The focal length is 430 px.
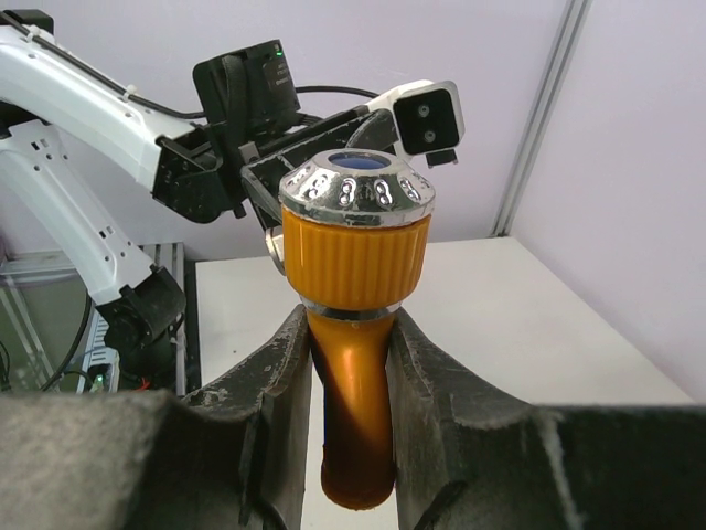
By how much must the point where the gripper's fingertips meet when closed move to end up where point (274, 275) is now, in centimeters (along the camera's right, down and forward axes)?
(-14.7, 0.2, 63.1)

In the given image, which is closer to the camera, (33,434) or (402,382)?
(33,434)

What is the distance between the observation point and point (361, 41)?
716mm

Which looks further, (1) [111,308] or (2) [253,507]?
(1) [111,308]

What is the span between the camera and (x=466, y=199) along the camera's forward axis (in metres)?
0.977

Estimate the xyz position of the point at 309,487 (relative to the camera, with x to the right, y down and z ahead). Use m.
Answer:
(-0.053, 0.249, 0.479)

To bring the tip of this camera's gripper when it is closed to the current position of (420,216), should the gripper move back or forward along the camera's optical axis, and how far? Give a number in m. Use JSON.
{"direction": "back", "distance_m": 0.049}

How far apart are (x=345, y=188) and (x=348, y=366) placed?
0.155 feet

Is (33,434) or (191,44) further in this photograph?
(191,44)

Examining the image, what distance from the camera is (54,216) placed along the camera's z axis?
443 mm

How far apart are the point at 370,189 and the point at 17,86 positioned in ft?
1.362

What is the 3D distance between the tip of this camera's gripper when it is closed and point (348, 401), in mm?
40

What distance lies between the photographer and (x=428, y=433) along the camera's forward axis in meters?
0.070

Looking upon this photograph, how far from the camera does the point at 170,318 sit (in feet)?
1.708

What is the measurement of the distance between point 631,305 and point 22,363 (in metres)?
1.035

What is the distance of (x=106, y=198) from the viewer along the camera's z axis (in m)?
0.740

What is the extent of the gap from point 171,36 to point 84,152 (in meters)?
0.234

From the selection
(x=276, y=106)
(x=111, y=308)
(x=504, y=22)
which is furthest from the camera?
(x=504, y=22)

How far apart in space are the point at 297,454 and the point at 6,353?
0.834 meters

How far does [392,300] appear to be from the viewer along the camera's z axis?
0.108 metres

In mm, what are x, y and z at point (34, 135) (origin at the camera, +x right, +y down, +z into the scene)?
(-316, -128, 419)

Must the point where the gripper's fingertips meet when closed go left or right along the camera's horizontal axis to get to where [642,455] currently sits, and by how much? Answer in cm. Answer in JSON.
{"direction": "right", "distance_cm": 2.3}

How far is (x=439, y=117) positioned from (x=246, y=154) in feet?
0.430

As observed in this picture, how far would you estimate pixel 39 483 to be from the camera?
0.030m

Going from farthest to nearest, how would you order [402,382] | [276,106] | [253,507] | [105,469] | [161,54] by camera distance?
[161,54], [276,106], [402,382], [253,507], [105,469]

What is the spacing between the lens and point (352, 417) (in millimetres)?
114

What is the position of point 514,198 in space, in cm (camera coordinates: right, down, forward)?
(36.4, -15.4, 98.9)
